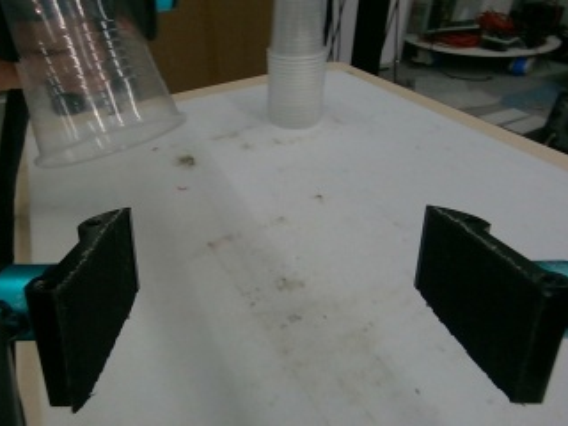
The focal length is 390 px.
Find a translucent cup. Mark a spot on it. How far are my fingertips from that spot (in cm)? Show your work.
Where the fingertips would meet: at (266, 235), depth ~ 11.2 cm
Translucent cup: at (102, 105), depth ~ 14.0 cm
Forward = object depth - fingertip depth = 14.0 - 11.2 = 2.8 cm
Right of the fingertips ~ -5.7 cm
Down from the fingertips ~ -4.5 cm
Straight-line distance = sqrt(forward**2 + right**2 + down**2) = sqrt(2.8**2 + (-5.7)**2 + (-4.5)**2) = 7.8 cm
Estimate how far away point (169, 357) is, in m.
0.24
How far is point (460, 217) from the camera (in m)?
0.09
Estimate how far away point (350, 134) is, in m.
0.47
